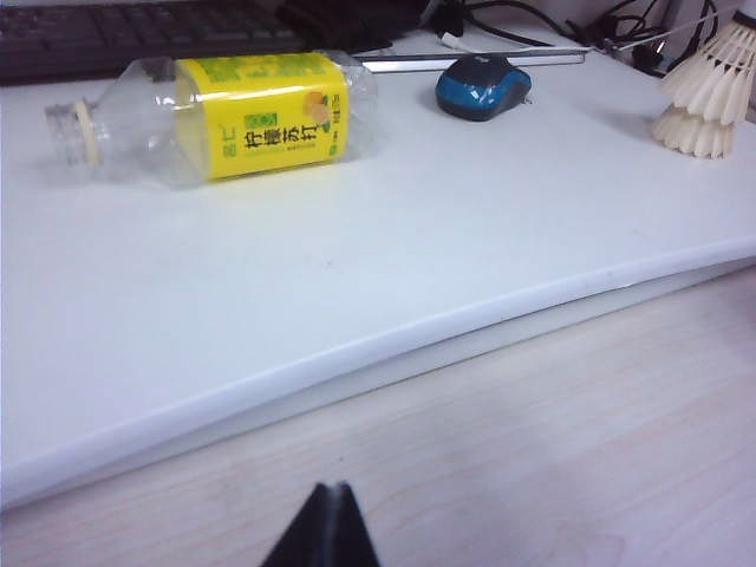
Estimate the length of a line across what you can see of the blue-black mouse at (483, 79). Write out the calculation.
Physical size ≈ 5.1 cm
Endpoints: (483, 54), (483, 119)
Size in pixels = 119 − 54 = 65 px
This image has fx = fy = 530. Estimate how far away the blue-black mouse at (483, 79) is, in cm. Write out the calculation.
Depth = focal length × physical size / size in pixels = 530 × 5.1 / 65 = 41.6 cm
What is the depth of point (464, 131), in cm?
40.5
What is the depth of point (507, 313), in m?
0.26
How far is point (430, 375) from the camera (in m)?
0.29
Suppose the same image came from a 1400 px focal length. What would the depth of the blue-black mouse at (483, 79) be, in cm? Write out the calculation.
Depth = focal length × physical size / size in pixels = 1400 × 5.1 / 65 = 109.8 cm
